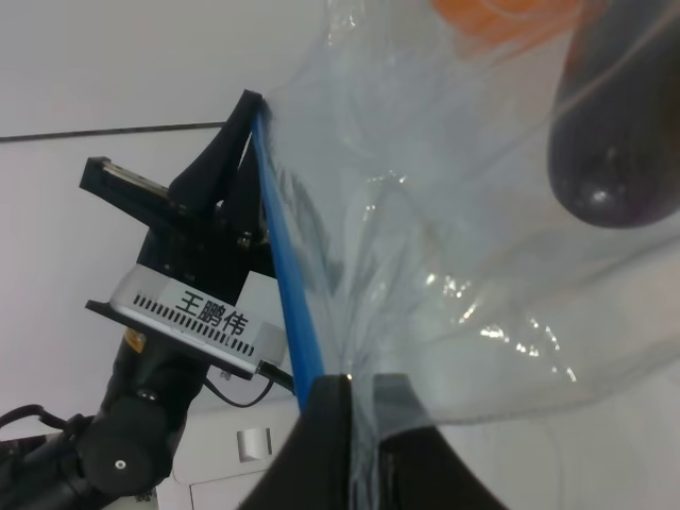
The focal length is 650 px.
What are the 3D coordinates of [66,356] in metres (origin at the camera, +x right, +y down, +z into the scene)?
(-0.313, 0.114, 0.742)

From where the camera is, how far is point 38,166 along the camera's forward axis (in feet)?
2.224

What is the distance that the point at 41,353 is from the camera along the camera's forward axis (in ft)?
2.415

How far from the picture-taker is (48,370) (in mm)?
744

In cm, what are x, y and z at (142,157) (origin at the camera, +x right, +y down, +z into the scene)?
(-21.1, -10.4, 69.0)

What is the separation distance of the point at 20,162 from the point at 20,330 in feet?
0.619

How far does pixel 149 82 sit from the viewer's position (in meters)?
0.650

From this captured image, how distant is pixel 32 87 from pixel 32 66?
0.84 inches

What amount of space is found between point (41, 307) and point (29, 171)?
0.494 ft

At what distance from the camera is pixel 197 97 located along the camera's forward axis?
0.661 m

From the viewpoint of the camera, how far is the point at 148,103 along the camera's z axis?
66.2 centimetres

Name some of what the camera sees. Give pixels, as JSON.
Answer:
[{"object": "strip", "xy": [282, 288]}]

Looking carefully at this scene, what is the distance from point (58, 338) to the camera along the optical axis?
0.734 meters

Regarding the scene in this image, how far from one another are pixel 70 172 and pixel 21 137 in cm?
5.7

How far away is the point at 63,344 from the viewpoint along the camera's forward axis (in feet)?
2.419
